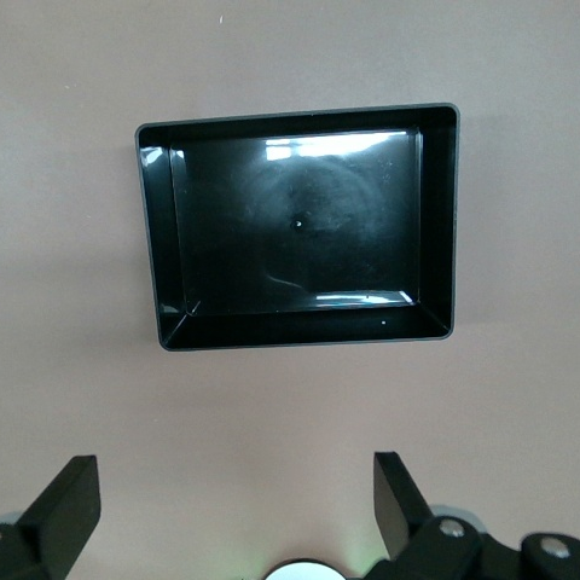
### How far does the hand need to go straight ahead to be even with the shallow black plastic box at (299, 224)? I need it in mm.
Estimated 429 millimeters.

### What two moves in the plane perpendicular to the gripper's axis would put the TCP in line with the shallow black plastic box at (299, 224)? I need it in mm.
Go 54 millimeters to the right and 95 millimeters up.

